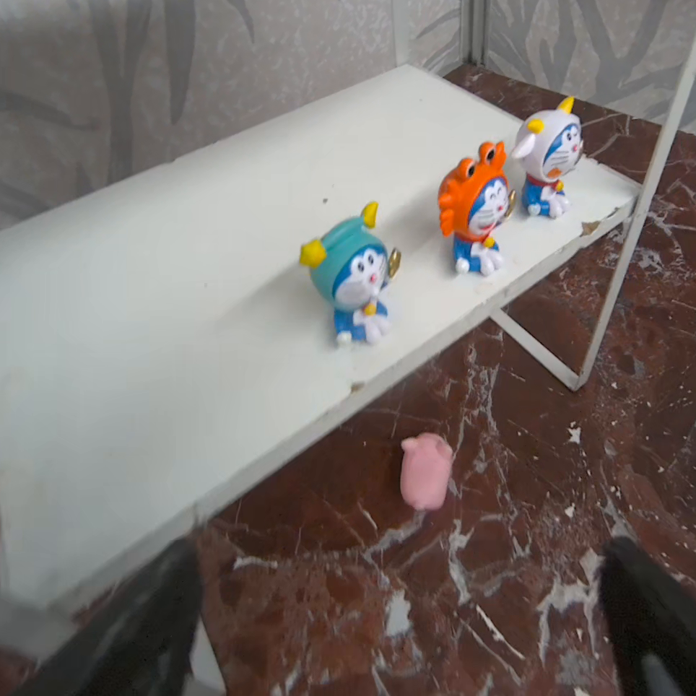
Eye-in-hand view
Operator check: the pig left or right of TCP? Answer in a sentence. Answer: To bring the tool in line with the pig, nudge it right.
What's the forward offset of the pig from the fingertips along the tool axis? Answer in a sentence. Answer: Moving straight along its axis, the tool tip reaches the level of the pig after 15.8 cm.
